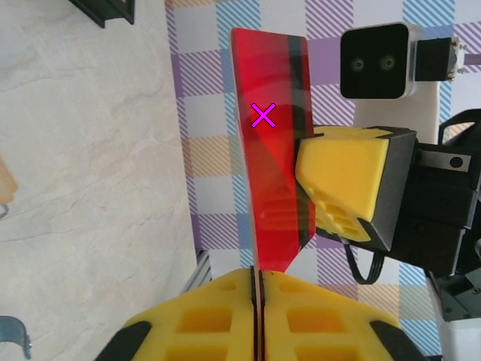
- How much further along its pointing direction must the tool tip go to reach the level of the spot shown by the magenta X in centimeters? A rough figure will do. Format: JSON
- {"answer_cm": 4}
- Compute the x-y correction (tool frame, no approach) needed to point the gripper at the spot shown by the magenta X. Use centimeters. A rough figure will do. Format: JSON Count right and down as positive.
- {"right_cm": 0, "down_cm": -4}
